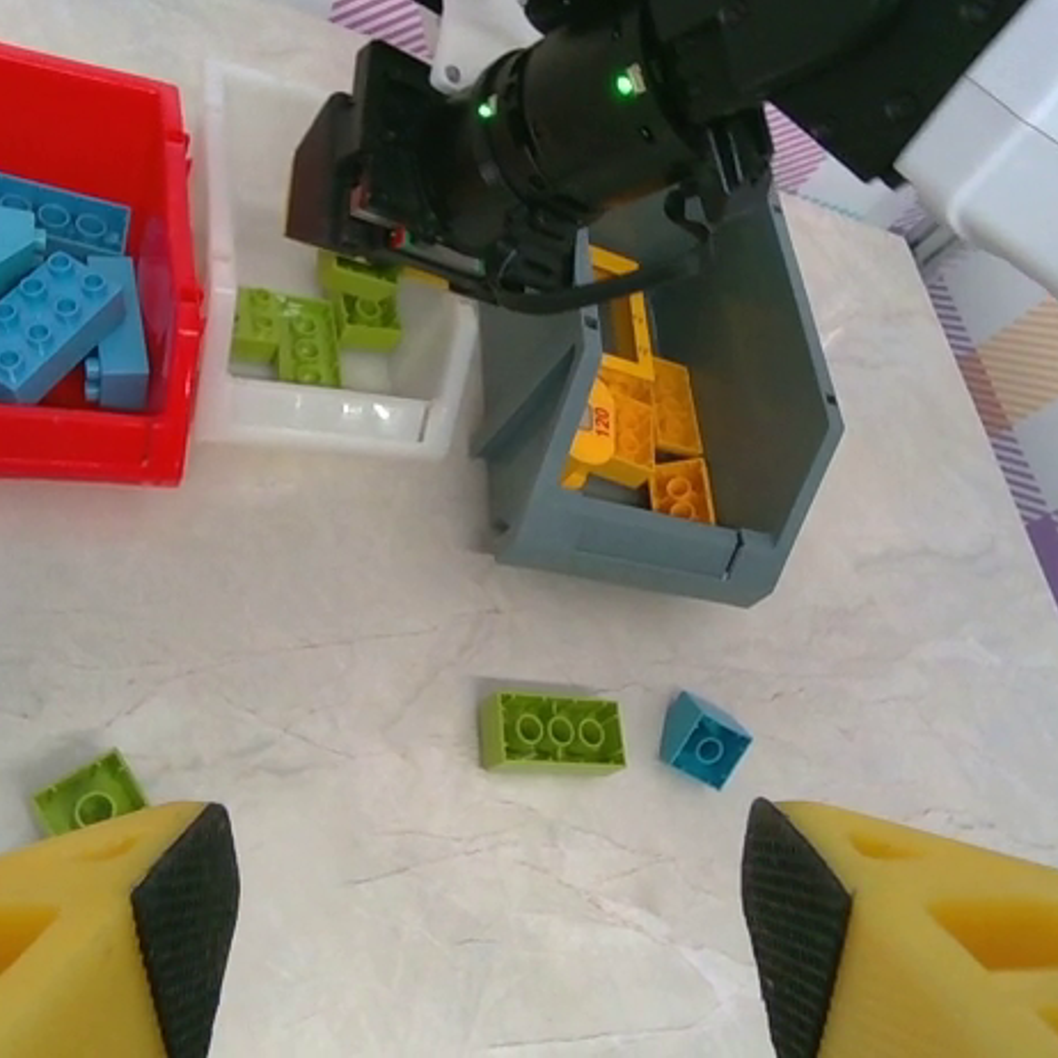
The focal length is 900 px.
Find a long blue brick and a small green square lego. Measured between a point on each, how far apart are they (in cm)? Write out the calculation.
Long blue brick: at (67, 308), depth: about 35.7 cm
Small green square lego: at (101, 793), depth: about 30.8 cm
Gap across the image: about 18.2 cm
Depth gap = 35.7 - 30.8 = 4.9 cm
Distance = sqrt(gap across the image^2 + depth gap^2) = sqrt(18.2^2 + 4.9^2) = 18.8 cm
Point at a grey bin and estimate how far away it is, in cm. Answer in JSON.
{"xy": [733, 324], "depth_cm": 53.6}
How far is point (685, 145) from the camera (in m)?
0.246
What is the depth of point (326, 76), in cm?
57.9
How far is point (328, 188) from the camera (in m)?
0.332
